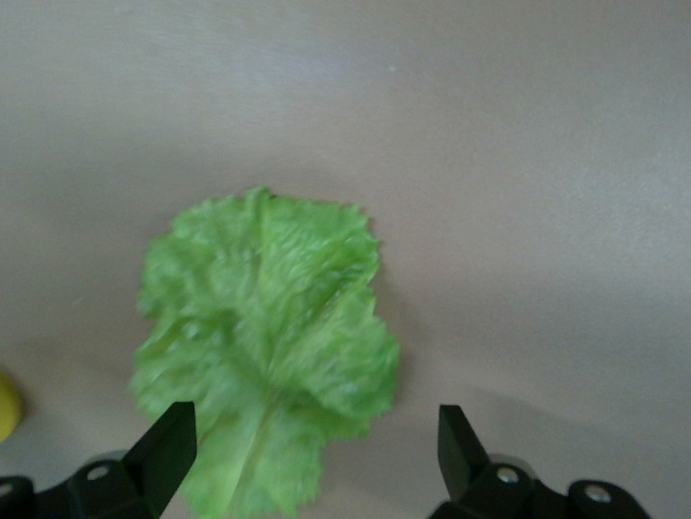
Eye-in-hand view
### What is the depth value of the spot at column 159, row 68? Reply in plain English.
About 171 millimetres from the camera.

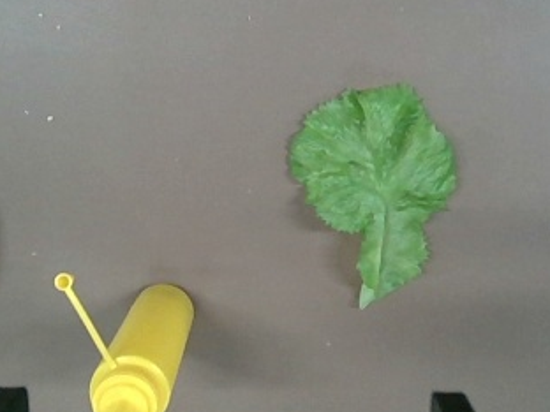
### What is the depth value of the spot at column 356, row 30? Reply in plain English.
About 501 millimetres from the camera.

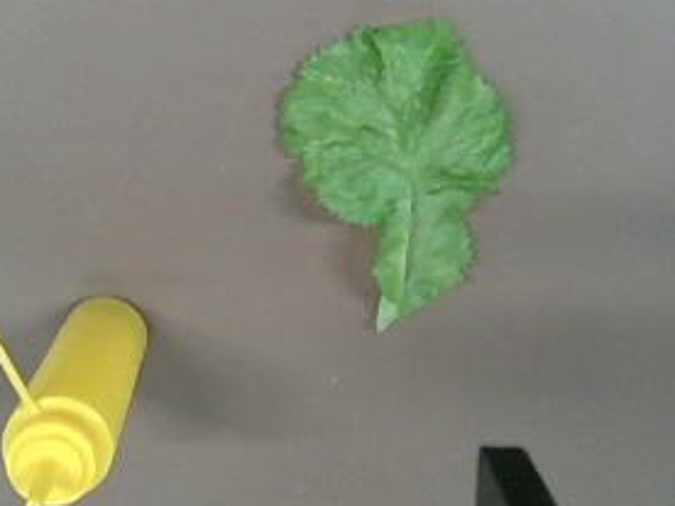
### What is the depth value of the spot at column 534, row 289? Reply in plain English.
About 552 millimetres from the camera.

